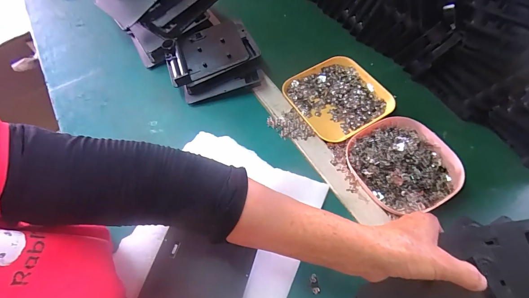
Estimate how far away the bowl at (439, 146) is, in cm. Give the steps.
Edges: (376, 121), (436, 208)
True span ≈ 14.7 cm
Span in pixels = √((436 − 376)² + (208 − 121)²) = 106 px
Focal length ≈ 290 px
Distance from the camera = focal length × true span ÷ span in pixels = 290 × 14.7 ÷ 106 = 40.2 cm
